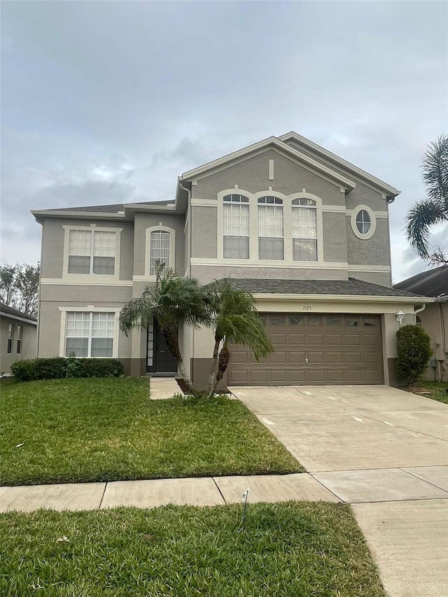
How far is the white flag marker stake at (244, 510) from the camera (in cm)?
379.1
